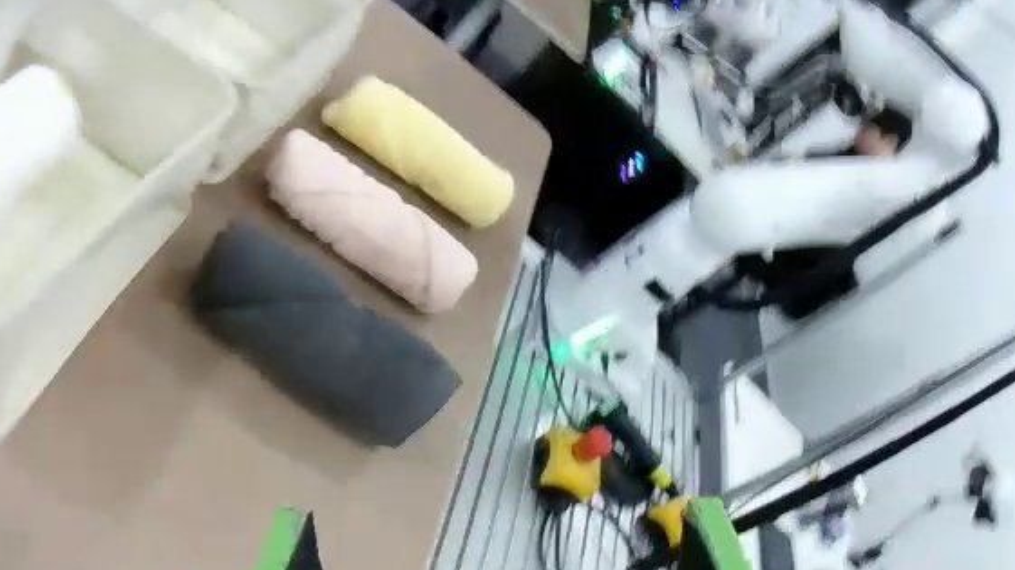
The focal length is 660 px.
Operator: I'm about to grab the roll near (373, 116). How wide is it?
[1] 8.0 cm
[2] 16.5 cm
Robot: [1] 8.0 cm
Operator: will need to grip the pale pink towel near (324, 192), how wide is it
[1] 4.4 cm
[2] 7.7 cm
Robot: [2] 7.7 cm
Operator: Looking at this picture, how long is the roll near (373, 116)?
[1] 21.7 cm
[2] 11.4 cm
Robot: [1] 21.7 cm
